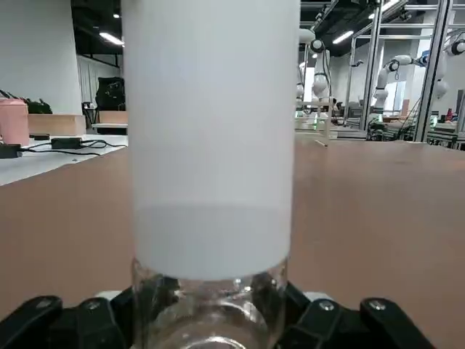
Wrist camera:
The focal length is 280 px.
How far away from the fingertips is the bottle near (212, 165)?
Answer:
approx. 92 millimetres
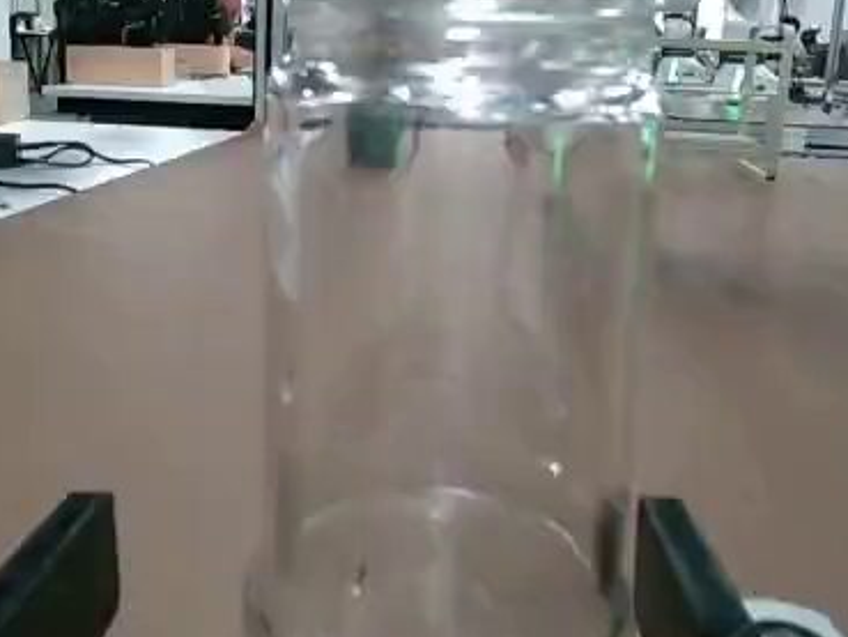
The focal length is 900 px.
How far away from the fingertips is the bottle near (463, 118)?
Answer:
approx. 81 millimetres
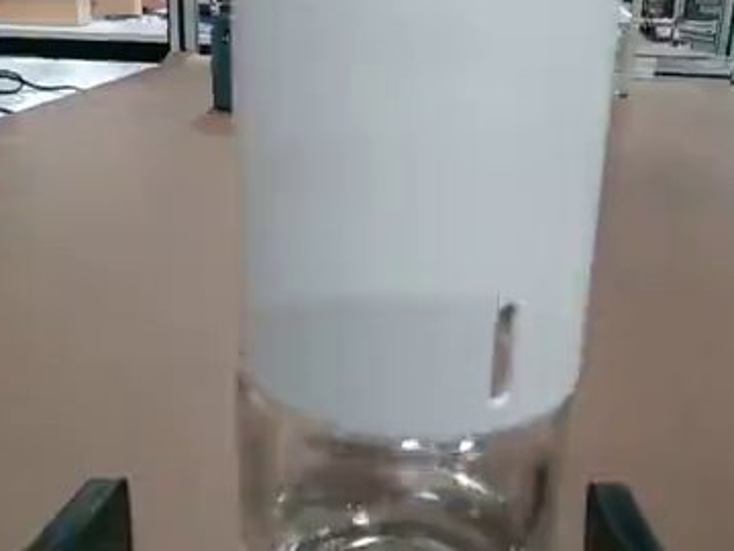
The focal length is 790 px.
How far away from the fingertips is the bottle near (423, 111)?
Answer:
approx. 85 millimetres
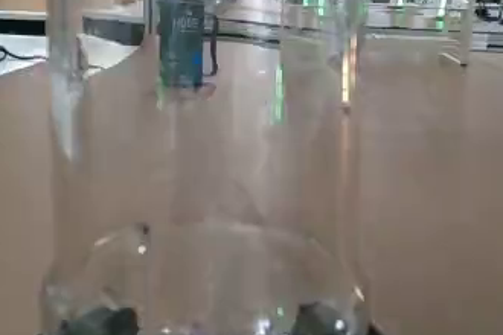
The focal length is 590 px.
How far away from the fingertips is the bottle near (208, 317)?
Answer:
approx. 72 millimetres
